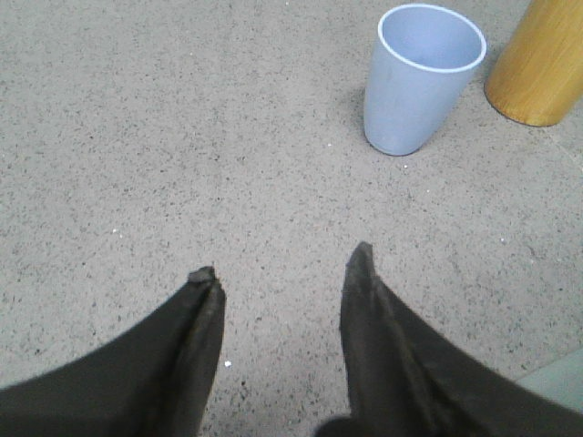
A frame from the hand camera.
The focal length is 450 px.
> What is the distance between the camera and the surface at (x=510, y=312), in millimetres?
318 millimetres
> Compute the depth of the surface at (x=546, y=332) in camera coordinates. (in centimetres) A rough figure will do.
31 centimetres
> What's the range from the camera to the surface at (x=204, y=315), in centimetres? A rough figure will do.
10 centimetres
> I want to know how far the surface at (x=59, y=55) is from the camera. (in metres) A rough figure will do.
0.44 metres
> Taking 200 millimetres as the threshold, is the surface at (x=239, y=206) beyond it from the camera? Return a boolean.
True
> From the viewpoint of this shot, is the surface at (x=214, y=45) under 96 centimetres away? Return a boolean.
True
